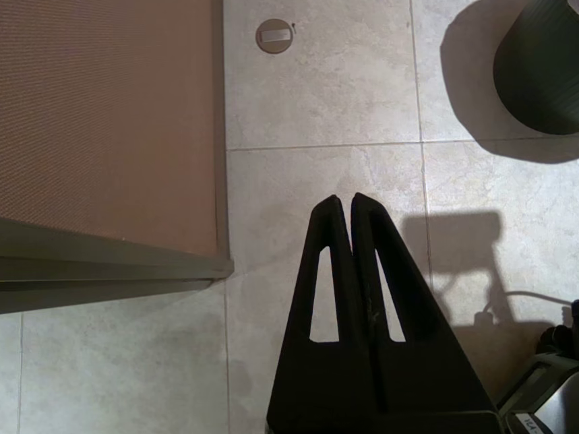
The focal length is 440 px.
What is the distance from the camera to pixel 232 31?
2.323 ft

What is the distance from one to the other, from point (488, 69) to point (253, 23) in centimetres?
37.8

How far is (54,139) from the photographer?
25.6 centimetres

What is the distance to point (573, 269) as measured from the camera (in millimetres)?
636

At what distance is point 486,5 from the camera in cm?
70.3

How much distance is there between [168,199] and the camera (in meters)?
0.421

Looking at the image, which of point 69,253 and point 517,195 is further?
point 517,195

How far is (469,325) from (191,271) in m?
0.419

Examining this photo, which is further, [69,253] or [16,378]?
[16,378]

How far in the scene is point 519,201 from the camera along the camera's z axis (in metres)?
0.654

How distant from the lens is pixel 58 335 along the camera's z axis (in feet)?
2.143

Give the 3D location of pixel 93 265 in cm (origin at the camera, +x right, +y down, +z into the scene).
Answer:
(-12.3, 3.0, 27.9)

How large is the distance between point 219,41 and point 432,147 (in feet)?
1.179

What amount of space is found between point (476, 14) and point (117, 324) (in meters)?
0.736

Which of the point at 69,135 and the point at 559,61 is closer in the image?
the point at 69,135

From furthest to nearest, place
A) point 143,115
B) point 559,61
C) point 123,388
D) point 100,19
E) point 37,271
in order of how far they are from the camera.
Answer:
point 123,388 > point 559,61 > point 143,115 > point 100,19 > point 37,271

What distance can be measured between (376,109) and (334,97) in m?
0.067

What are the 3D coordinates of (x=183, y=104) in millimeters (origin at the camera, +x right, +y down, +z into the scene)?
(-113, -119, 476)

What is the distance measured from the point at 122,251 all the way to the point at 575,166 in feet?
2.180

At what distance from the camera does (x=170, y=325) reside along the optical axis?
649 millimetres

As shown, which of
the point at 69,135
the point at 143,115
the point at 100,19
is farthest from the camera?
the point at 143,115

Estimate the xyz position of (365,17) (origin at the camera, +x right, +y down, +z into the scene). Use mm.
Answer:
(120, -317, 705)

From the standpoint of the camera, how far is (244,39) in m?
0.706
